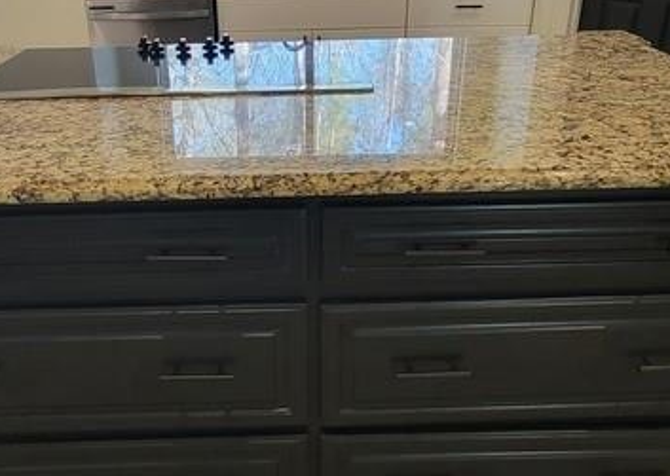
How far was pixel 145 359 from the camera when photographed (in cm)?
121

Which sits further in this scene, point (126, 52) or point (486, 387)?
point (126, 52)

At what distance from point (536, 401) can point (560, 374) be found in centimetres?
7

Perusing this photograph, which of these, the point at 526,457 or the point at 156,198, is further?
the point at 526,457

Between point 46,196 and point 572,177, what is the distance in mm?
776

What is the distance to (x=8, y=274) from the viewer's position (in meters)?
1.12

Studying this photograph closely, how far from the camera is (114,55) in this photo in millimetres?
1788

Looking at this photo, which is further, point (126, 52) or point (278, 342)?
point (126, 52)

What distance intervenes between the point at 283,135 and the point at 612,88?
752mm

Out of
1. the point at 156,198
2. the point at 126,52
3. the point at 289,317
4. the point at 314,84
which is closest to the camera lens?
the point at 156,198

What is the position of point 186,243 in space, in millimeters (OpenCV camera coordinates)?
(-244, 9, 1111)

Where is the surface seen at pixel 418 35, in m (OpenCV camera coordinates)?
(0.42, -1.03, 3.51)

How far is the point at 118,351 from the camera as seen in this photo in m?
1.20

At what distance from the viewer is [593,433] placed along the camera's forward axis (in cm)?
135

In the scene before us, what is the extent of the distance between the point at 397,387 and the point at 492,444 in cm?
24

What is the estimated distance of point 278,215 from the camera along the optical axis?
3.64 ft

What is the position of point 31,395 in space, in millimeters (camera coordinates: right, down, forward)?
(-557, 289, 1225)

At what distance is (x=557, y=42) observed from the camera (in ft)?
6.37

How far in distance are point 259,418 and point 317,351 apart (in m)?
0.18

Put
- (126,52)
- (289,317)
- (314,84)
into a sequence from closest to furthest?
(289,317) → (314,84) → (126,52)

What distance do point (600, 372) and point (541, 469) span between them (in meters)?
0.25

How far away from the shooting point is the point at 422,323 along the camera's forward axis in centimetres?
122

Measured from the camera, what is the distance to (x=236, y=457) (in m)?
1.32
